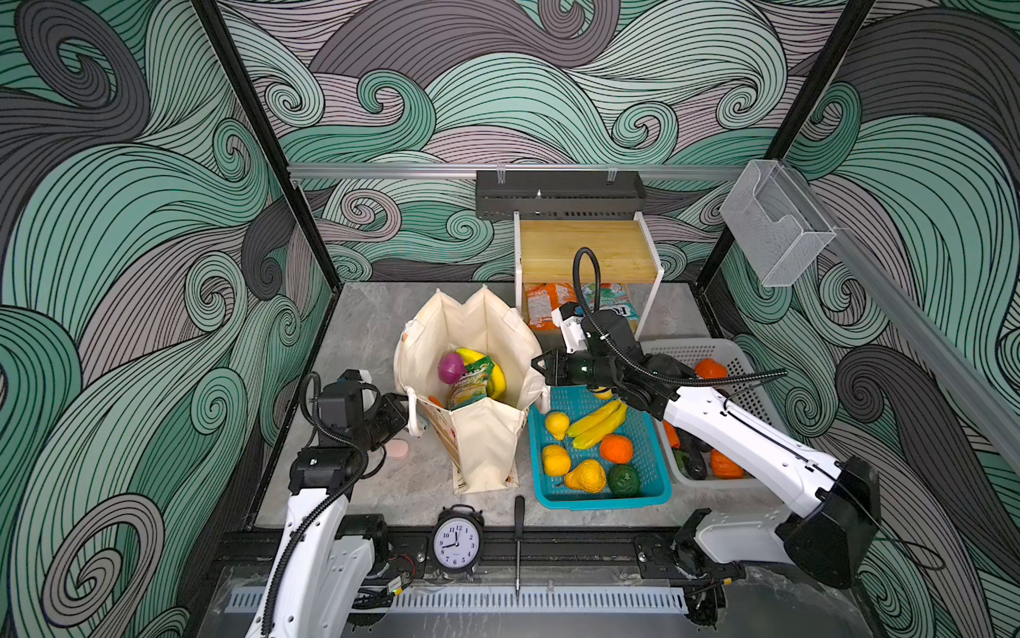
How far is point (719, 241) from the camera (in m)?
1.140
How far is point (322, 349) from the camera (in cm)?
107.6
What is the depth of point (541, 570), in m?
0.736
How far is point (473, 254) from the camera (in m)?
1.198
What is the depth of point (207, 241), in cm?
74.2
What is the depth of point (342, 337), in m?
1.107
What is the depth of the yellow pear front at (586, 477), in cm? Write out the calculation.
Opposite edges: (565, 477), (606, 477)
Actual span ≈ 8.6 cm
Apparent span = 606 - 565 = 41 px
Focal length ≈ 390 px
Distance from the camera = focal length × actual span / apparent span = 390 × 8.6 / 41 = 81.8 cm
